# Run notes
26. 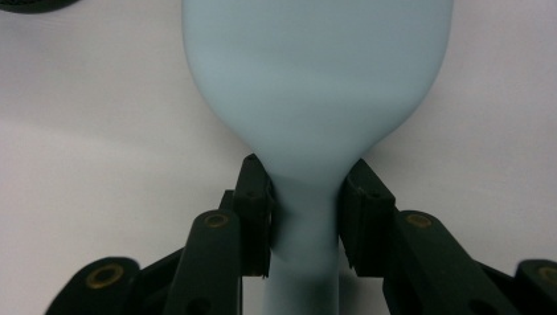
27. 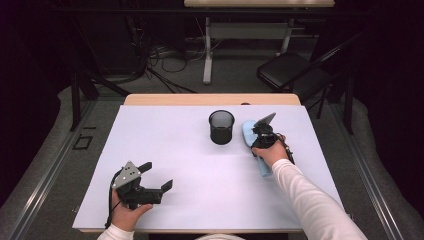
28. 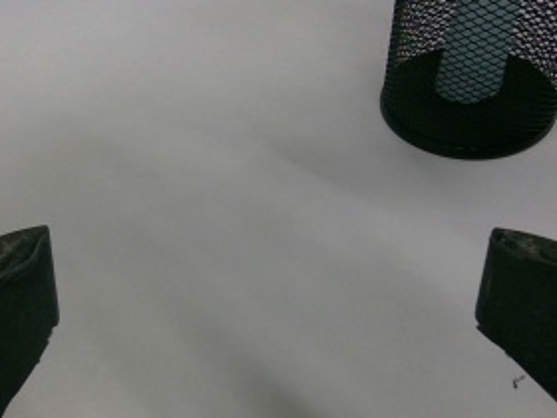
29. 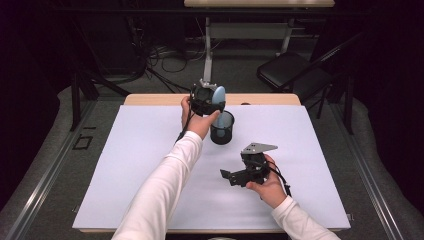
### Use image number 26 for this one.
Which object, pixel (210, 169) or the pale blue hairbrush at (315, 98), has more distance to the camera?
pixel (210, 169)

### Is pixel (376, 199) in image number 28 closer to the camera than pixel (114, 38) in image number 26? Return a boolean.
false

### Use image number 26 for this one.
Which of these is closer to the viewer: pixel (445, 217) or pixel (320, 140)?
pixel (320, 140)

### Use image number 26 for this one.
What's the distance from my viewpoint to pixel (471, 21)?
4 inches

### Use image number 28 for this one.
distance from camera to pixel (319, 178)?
9 inches

